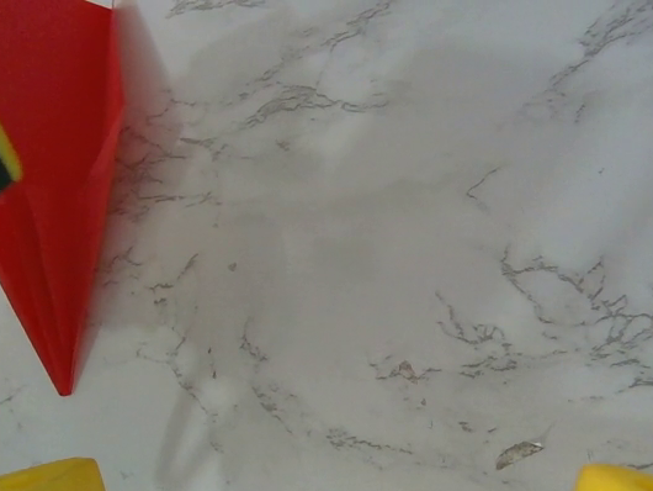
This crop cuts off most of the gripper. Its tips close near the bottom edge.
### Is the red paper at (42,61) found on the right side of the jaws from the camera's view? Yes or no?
No

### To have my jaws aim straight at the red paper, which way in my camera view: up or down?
Up

